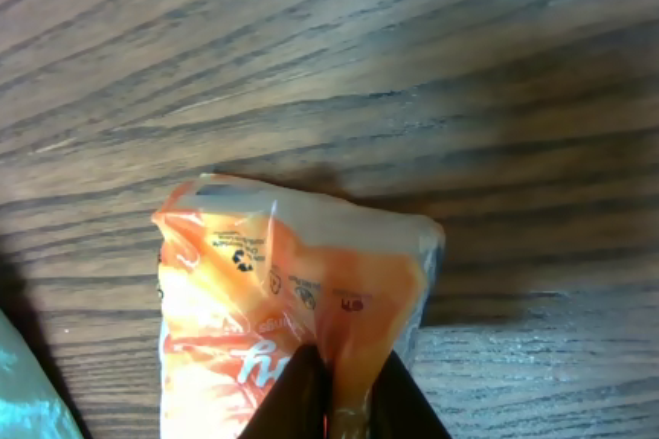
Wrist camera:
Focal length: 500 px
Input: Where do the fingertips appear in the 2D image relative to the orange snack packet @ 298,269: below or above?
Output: below
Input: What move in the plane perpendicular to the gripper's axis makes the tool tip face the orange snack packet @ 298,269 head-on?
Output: left: 0.010 metres / up: 0.021 metres
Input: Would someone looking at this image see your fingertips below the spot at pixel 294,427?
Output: no
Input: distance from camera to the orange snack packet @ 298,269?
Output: 0.089 metres
